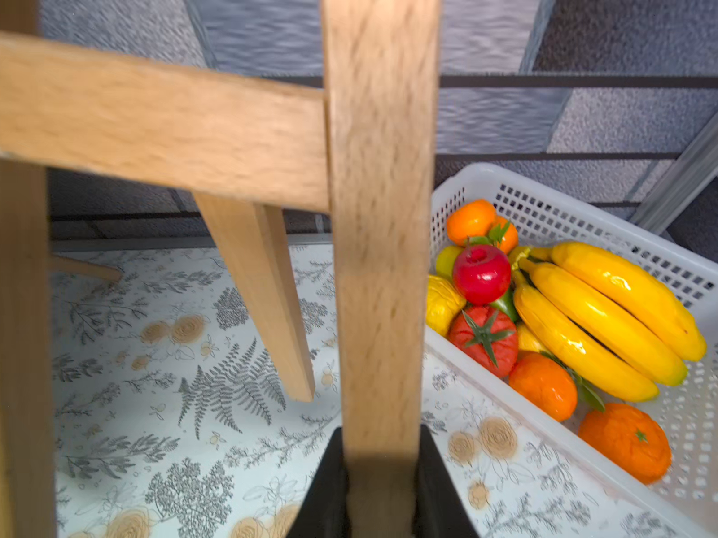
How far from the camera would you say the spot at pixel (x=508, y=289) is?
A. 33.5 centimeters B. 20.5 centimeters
A.
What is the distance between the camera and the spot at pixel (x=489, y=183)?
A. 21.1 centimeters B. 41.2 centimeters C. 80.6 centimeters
B.
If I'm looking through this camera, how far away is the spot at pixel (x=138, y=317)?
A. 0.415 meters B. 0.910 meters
A.
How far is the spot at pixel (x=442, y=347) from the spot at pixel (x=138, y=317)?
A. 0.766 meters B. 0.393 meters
B.
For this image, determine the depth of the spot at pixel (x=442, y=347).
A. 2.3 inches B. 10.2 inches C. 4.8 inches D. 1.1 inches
B.
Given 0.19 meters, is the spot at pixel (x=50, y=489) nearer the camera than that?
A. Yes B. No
A.
